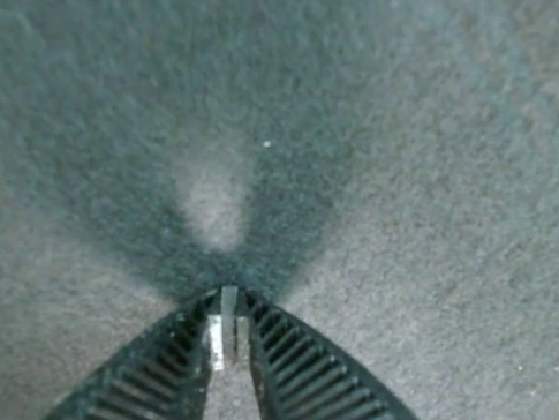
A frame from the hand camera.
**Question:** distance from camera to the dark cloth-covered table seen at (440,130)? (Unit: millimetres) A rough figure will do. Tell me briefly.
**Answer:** Roughly 129 mm from the viewpoint.

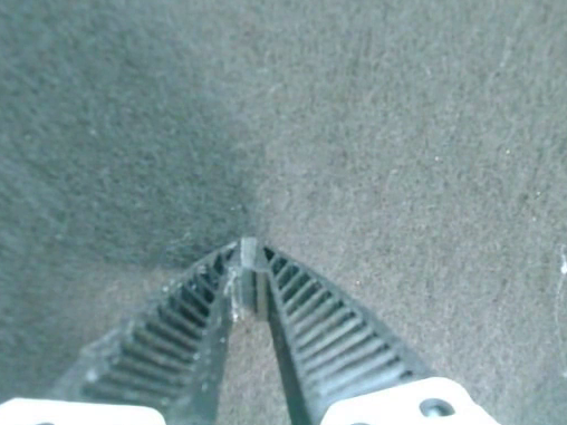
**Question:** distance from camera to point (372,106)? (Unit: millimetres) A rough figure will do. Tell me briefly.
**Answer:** Roughly 169 mm from the viewpoint.

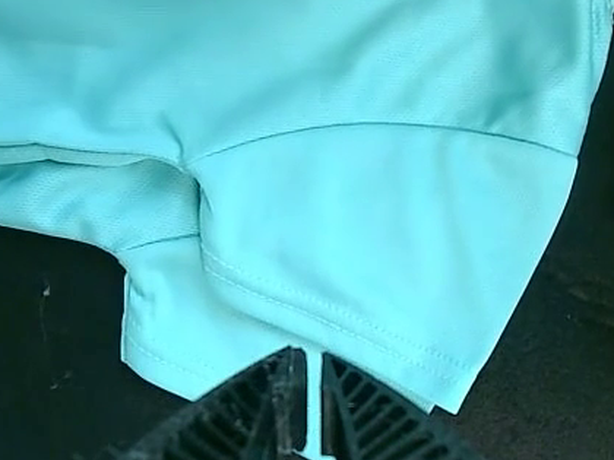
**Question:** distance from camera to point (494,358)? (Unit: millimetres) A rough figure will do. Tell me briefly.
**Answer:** Roughly 250 mm from the viewpoint.

